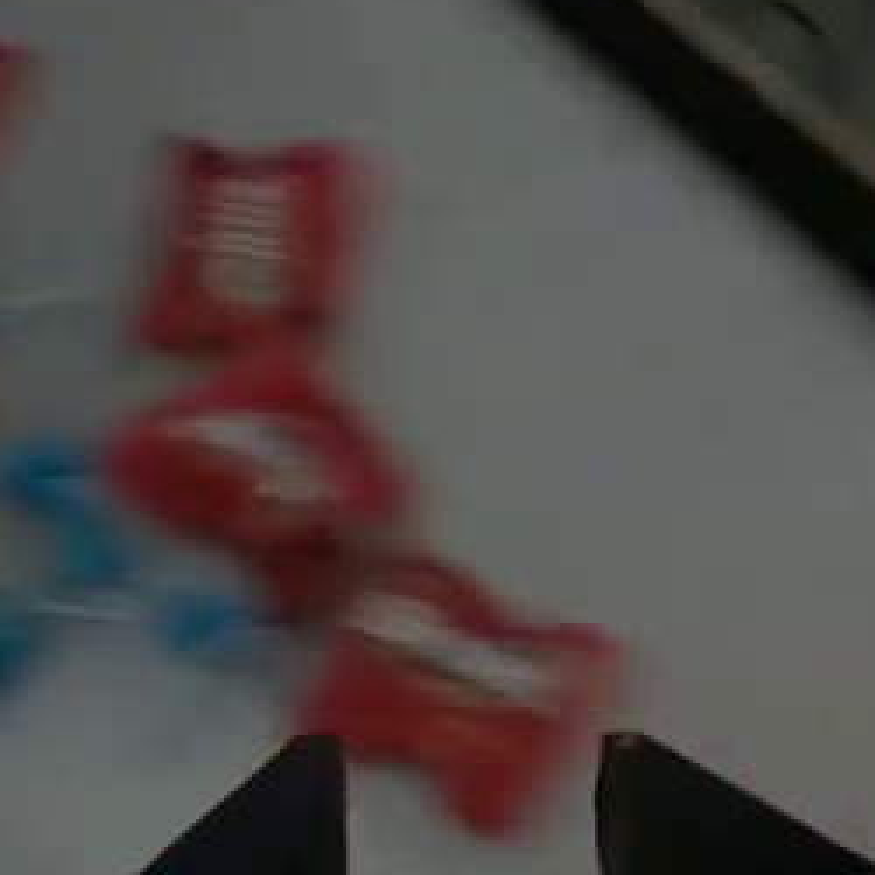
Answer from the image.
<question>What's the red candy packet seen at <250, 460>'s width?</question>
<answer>About 6.0 cm.</answer>
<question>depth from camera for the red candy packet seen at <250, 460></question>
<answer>Roughly 33.3 cm from the viewpoint.</answer>
